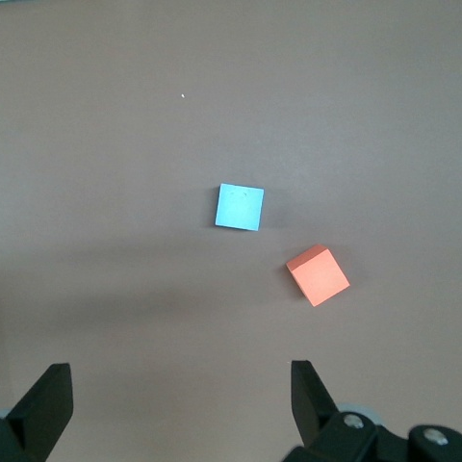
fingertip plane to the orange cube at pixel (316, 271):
36.1 centimeters
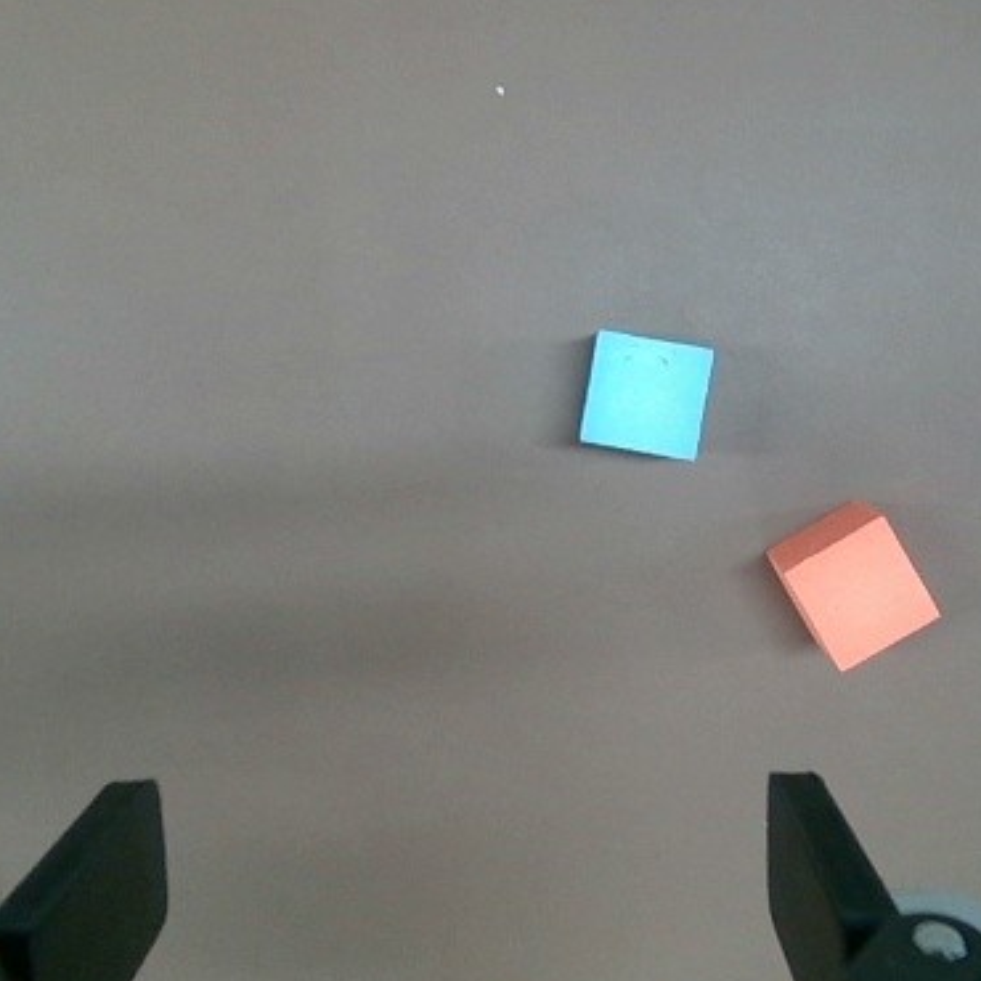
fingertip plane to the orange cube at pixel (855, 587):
36.4 centimeters
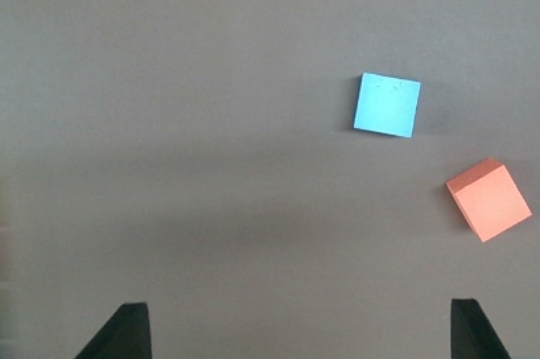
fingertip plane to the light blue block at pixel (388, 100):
37.9 centimeters
